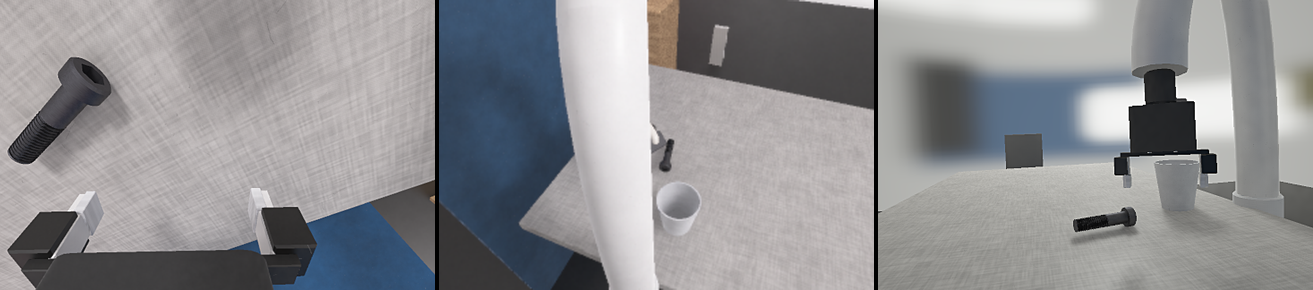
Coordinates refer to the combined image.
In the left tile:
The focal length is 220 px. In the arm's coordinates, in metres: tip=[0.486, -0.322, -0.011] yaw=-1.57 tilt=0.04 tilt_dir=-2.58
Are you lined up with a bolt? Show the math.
Bolt: at (61, 108)
Going straight down, the gripper lands at: (181, 141)
Gap right in the image ≈ -0.079 m
Gap up in the image ≈ 0.043 m
Image right, in the arm's axes = (cos(yaw), sin(yaw)) = (cos(-1.57), sin(-1.57)) = (0.001, -1.000)
Image up, in the arm's axes = (-sin(yaw), cos(yaw)) = (1.000, 0.001)
Move = gap right * image right + gap up * image up = -0.079 * (0.001, -1.000) + 0.043 * (1.000, 0.001) = (0.043, 0.079) m
Target = tip + move = (0.486, -0.322) + (0.043, 0.079) = (0.529, -0.243) m
Distance to move = sqrt(0.043^2 + 0.079^2) = 0.090 m
Lined up (within 0.02 m)? 0.090 >= 0.02, so no
